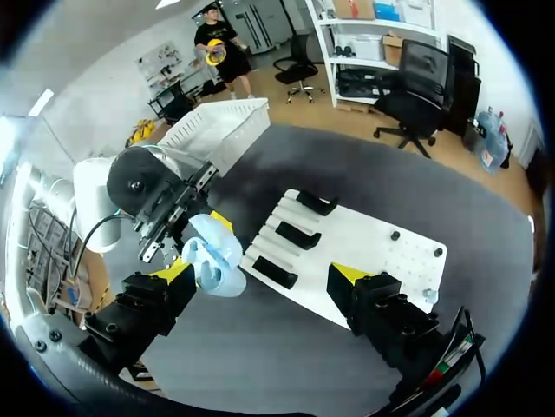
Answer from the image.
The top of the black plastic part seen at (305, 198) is 4.2 cm above the table.
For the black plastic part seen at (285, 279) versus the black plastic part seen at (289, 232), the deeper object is the black plastic part seen at (289, 232).
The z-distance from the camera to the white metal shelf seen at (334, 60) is 126.1 cm.
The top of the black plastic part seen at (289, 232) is 4.1 cm above the table.
